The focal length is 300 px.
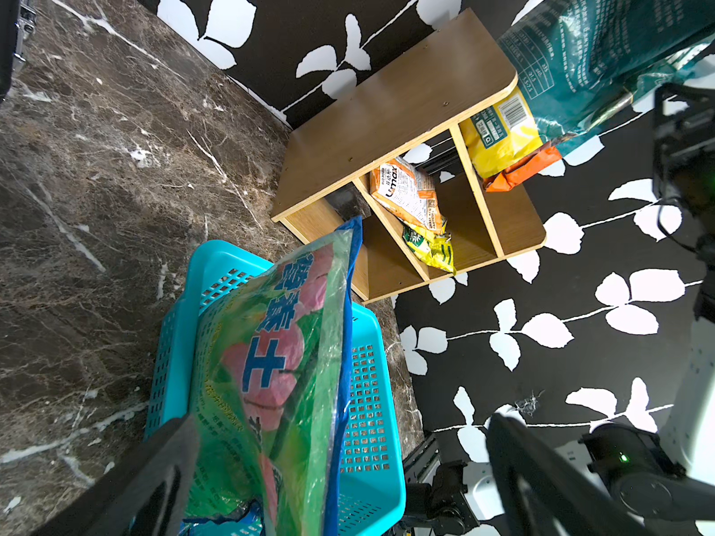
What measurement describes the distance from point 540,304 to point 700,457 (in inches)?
18.69

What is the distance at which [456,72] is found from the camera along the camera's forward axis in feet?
1.393

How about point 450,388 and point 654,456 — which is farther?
point 450,388

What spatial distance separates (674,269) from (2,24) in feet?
3.592

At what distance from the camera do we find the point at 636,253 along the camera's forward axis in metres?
0.732

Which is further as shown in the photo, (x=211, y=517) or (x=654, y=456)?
(x=654, y=456)

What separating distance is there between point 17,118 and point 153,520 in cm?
34.8

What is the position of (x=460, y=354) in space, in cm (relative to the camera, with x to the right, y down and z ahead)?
(29.5, 23.4, 89.4)

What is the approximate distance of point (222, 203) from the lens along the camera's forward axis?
0.425 metres

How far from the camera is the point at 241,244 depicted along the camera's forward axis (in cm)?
43.4

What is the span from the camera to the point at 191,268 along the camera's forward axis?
235mm

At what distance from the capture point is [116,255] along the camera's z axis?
0.283 m

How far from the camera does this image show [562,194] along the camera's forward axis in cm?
81.7

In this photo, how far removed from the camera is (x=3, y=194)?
224 mm

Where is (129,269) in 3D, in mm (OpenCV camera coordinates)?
(-228, 1, 290)

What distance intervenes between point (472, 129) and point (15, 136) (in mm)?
481

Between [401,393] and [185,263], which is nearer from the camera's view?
[185,263]
